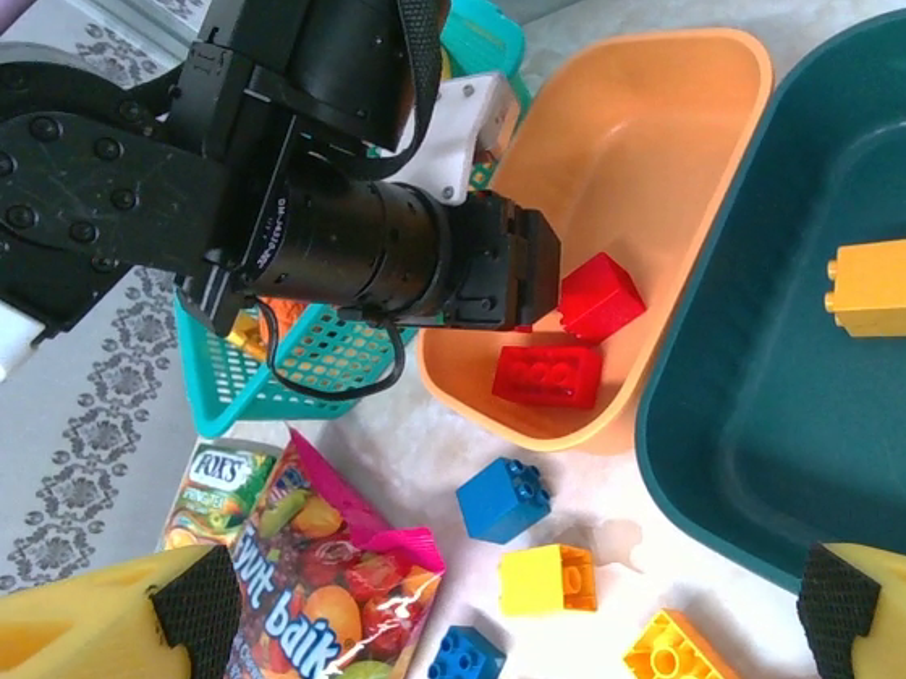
Reading across the image the way English is read, which one comes later, the blue brick near (505, 498) or the orange-yellow brick near (673, 662)? Answer in JSON.

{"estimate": "the orange-yellow brick"}

If your gaze crosses the photo side to side and lands on the blue brick near (505, 498) earlier than the orange-yellow brick near (673, 662), which edge is it heading toward, right or left? Answer in JSON.

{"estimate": "right"}

Which way should the camera pan to bring the orange tub near (631, 143) to the middle of the frame: left or right? Answer in JSON.

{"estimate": "right"}

After a vertical flip of this frame, where would the orange tub near (631, 143) appear: left or right? Answer in JSON.

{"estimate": "right"}

